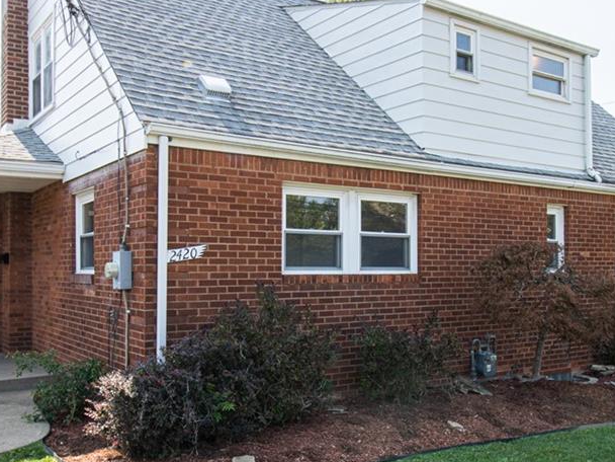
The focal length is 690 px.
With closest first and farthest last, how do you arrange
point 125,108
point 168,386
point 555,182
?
point 168,386
point 125,108
point 555,182

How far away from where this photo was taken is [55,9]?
9625mm

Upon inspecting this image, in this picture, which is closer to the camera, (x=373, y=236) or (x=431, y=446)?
(x=431, y=446)

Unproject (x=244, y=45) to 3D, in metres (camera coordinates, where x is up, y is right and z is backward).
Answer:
(2.75, -0.94, -10.09)

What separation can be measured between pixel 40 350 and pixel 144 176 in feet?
15.1

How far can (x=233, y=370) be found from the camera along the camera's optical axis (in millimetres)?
6464

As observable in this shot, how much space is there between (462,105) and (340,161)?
8.76ft

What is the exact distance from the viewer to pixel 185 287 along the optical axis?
7120 mm

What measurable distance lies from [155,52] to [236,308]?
3.47 m

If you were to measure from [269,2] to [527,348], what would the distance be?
7384 mm

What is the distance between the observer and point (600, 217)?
11.8 metres

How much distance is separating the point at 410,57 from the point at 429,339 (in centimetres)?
400

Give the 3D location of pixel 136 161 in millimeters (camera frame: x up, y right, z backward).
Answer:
(726, -1798, -7142)

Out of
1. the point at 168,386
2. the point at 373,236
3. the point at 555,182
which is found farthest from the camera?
the point at 555,182

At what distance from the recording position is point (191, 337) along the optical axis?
6.59 metres

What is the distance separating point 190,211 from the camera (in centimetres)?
718

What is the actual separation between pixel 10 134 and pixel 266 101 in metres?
4.34

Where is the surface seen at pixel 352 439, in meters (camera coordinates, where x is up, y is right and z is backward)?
(-1.88, 0.40, -6.44)

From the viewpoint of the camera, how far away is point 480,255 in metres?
9.92

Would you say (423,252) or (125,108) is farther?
(423,252)

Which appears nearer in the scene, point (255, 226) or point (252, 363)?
point (252, 363)

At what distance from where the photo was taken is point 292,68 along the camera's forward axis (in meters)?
10.2

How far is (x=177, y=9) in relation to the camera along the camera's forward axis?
1013 centimetres
